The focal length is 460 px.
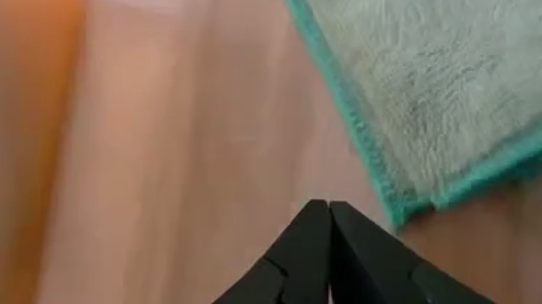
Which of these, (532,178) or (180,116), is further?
(180,116)

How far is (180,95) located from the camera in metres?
0.16

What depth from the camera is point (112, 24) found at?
18.0cm

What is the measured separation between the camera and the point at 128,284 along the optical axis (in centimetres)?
15.8

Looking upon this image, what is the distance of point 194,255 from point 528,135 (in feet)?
0.35

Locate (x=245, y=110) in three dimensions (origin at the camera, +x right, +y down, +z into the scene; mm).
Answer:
(-8, -14, 153)

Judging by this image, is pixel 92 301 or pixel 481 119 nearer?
pixel 481 119

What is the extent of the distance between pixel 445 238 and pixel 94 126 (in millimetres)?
129

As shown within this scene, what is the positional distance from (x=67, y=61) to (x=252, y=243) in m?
0.10

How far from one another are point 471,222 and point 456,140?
0.02 meters

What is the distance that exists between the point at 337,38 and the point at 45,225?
126 mm

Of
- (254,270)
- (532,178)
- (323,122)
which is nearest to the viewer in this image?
(254,270)

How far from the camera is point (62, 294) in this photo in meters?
0.17

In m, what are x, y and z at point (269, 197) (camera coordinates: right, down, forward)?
(0.000, 0.014, 0.145)

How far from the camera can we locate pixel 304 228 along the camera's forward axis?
87mm

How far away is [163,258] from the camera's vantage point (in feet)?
0.51

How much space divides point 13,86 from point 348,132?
0.12 m

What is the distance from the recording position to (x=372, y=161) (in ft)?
0.44

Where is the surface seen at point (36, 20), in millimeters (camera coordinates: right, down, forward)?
(-85, -48, 169)

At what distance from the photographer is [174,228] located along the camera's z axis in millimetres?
155

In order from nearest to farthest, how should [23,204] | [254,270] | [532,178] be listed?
[254,270] < [532,178] < [23,204]

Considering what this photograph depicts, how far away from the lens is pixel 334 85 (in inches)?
5.60

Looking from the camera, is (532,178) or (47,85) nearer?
(532,178)
